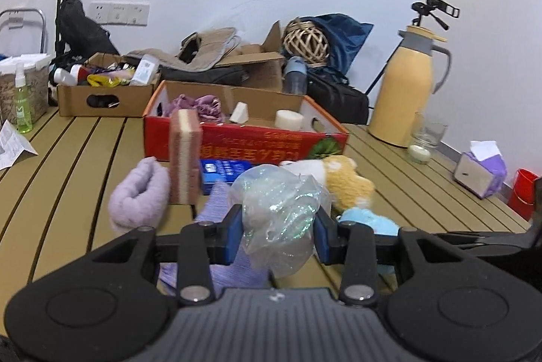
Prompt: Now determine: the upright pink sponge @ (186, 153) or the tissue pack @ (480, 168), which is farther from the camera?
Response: the tissue pack

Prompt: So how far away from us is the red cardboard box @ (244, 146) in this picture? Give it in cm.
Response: 40.8 cm

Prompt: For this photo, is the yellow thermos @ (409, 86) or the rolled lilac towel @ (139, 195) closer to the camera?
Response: the rolled lilac towel

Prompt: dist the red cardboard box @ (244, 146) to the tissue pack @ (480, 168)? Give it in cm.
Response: 48.6 cm

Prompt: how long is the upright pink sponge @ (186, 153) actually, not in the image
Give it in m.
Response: 0.115 m

